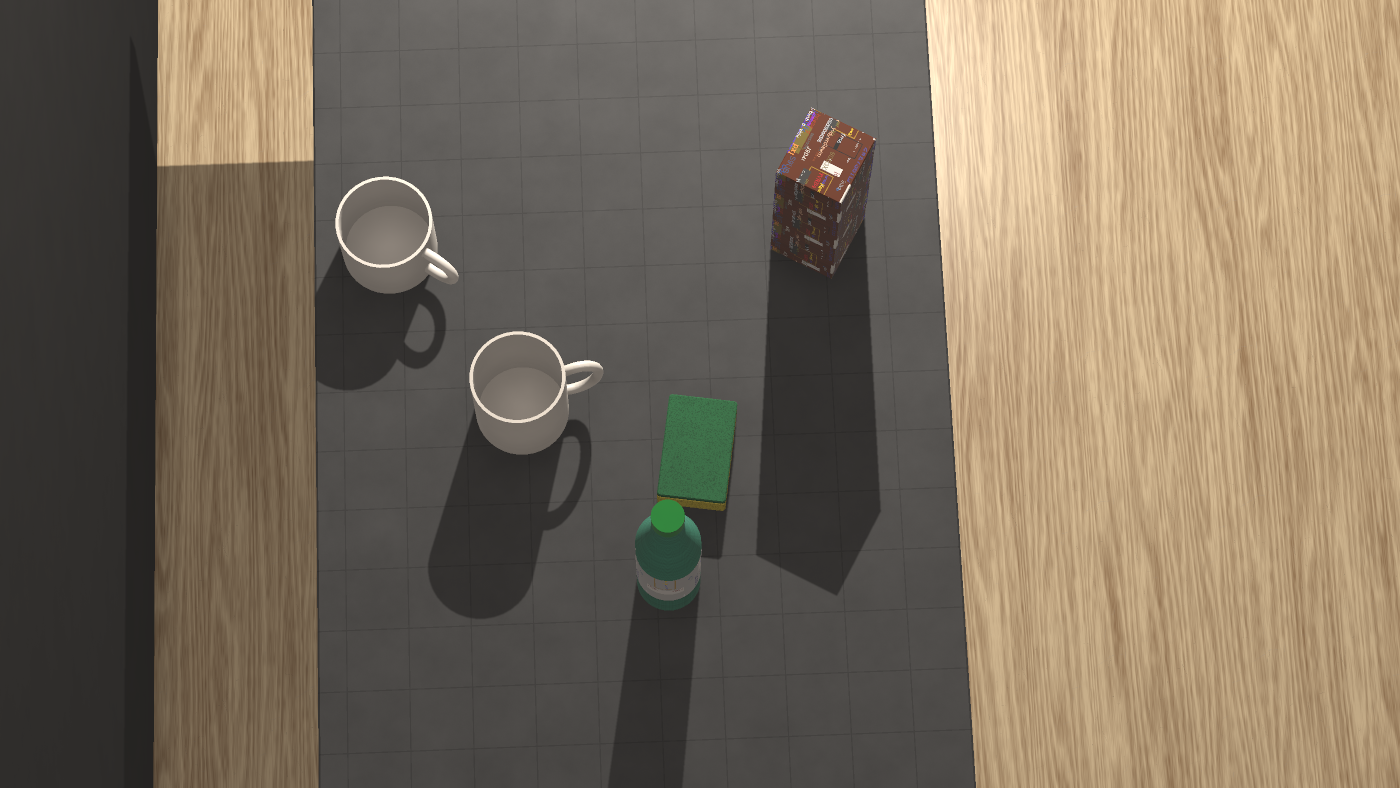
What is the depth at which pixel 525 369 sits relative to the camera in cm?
330.5

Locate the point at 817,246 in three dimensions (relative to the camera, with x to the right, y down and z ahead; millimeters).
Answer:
(111, -140, 3271)

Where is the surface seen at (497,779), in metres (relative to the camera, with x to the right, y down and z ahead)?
(-0.187, 0.356, 3.193)

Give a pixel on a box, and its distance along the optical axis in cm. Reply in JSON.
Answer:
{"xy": [821, 192], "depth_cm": 313.9}

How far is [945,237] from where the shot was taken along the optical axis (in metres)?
4.039

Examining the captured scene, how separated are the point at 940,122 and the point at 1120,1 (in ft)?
0.880

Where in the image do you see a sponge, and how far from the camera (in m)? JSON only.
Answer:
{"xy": [697, 452], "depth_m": 3.251}

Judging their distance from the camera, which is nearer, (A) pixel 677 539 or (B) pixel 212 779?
(A) pixel 677 539

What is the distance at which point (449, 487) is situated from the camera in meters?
3.274

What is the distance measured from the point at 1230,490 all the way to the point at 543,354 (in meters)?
1.043

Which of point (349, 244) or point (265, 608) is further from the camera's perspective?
point (265, 608)

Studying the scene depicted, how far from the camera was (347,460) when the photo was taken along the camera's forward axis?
3.282 meters

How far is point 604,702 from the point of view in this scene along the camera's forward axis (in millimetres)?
3214

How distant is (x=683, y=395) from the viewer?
3269 millimetres

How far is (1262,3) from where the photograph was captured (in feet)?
13.543

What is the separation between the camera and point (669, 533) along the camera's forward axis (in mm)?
3027

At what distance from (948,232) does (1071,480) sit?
0.330 metres

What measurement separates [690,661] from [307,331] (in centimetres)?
95.1

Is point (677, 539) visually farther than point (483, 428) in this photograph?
No
